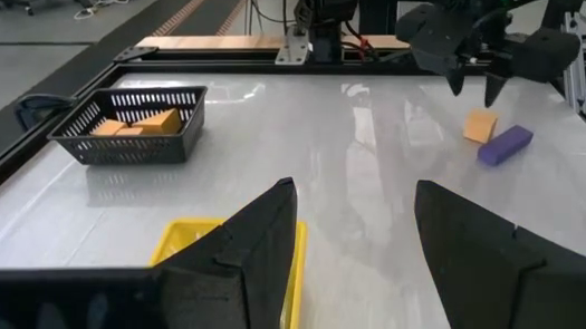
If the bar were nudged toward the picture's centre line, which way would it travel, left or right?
left
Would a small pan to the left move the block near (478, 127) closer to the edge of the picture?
yes
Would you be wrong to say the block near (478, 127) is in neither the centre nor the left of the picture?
no
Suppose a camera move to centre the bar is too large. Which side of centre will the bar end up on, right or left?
left
